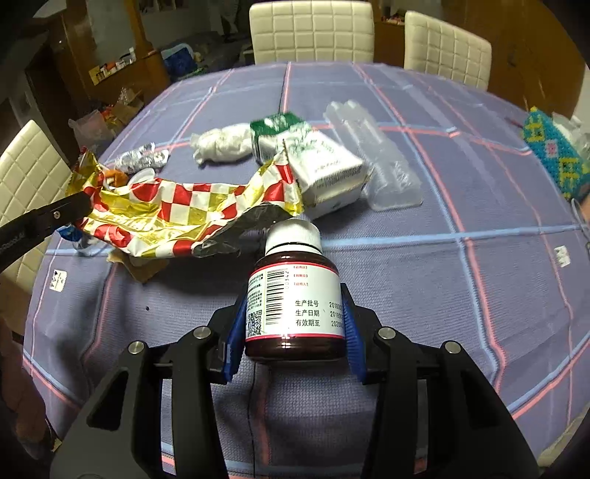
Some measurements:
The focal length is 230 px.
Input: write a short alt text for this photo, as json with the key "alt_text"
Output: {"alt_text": "a gripper at a table with a blue plaid cloth, with a small dark bottle between its jaws and crumpled packaging behind"}
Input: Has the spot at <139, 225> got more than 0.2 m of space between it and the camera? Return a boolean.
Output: false
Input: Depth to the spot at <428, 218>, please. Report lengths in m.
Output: 0.164
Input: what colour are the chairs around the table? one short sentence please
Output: the chairs are cream.
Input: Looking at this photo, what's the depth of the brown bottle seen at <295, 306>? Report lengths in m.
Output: 0.082
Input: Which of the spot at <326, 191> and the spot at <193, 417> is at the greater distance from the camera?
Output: spot at <326, 191>
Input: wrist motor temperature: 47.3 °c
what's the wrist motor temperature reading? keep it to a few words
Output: 47.3 °c
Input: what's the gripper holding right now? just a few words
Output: a small brown bottle
